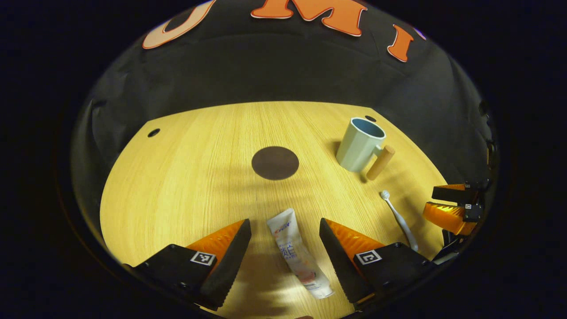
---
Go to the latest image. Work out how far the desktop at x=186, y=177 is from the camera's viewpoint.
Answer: About 8 inches.
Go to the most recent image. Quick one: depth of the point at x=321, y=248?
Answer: About 6 inches.
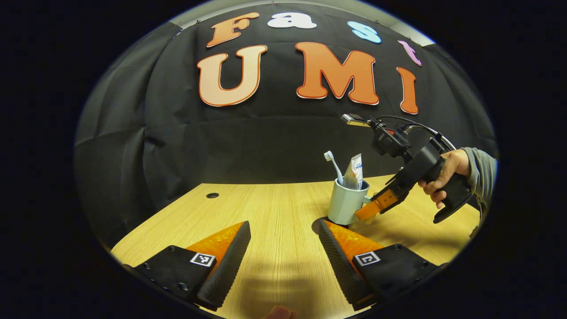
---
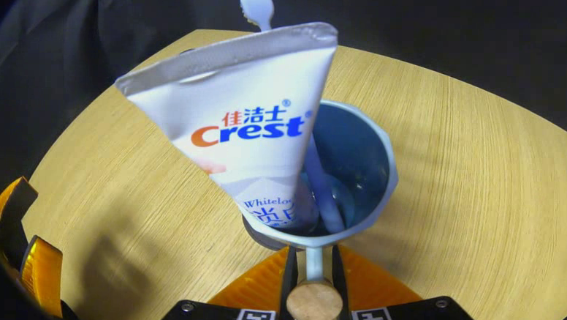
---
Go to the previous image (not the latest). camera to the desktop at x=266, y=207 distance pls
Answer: About 17 inches.
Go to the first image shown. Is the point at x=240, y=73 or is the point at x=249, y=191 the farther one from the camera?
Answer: The point at x=240, y=73.
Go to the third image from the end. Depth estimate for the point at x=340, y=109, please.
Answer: About 18 inches.
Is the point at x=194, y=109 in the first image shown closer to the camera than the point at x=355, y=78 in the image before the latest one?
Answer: Yes.
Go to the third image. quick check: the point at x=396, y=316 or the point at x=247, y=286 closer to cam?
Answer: The point at x=396, y=316.
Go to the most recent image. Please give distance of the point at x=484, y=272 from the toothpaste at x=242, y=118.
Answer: About 10 inches.
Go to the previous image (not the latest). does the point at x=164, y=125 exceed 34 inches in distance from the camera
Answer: No.
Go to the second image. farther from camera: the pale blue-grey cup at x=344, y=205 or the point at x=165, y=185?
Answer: The point at x=165, y=185.
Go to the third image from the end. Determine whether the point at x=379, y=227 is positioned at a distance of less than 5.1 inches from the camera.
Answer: No.
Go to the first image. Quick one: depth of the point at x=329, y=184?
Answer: About 9 inches.
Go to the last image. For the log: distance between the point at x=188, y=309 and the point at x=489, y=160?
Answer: About 13 inches.
